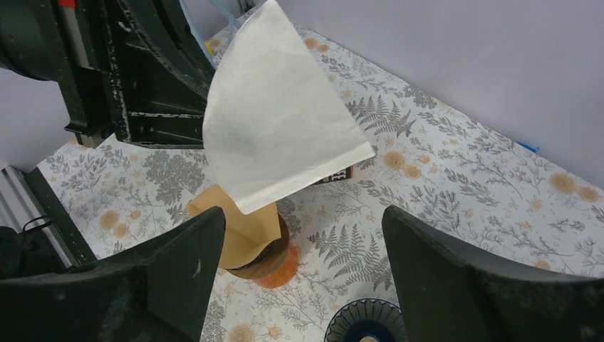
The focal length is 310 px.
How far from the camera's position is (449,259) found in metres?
0.082

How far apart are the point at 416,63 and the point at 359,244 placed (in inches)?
15.53

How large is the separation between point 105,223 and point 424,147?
2.132 feet

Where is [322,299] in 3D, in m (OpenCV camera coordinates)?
(0.028, 0.203, 0.499)

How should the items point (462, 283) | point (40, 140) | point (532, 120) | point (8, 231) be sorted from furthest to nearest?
point (40, 140) > point (532, 120) > point (8, 231) > point (462, 283)

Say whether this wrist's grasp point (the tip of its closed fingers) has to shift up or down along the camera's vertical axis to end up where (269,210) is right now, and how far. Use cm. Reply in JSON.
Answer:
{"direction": "down", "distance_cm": 2.4}

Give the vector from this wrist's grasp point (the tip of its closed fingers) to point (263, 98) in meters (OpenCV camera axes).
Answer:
(-0.023, -0.062, 0.030)

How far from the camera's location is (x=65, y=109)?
0.711 meters

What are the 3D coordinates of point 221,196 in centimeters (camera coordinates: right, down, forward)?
(-10.1, 2.6, 37.0)

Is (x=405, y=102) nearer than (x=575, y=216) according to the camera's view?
No

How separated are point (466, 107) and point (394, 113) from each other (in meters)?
0.143

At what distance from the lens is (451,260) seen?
0.081m

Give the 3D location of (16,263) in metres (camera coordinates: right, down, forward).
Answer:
(-0.458, 0.141, 0.485)

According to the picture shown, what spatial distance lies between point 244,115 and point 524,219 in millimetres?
543

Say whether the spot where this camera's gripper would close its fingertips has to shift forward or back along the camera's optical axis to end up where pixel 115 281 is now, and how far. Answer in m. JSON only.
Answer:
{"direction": "back", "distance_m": 0.084}

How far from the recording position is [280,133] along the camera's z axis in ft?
0.626

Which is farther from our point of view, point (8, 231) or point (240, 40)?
point (8, 231)

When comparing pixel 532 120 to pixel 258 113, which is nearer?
pixel 258 113

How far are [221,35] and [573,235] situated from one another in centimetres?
88.8

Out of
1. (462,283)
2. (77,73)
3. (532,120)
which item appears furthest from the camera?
(532,120)

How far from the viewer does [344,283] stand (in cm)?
50.7

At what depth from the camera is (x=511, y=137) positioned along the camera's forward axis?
0.596m

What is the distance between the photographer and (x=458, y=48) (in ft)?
1.808

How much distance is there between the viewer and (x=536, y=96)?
20.10 inches

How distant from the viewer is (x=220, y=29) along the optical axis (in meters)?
0.879

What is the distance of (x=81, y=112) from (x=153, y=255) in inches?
5.05

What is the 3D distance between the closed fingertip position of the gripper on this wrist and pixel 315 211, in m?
0.425
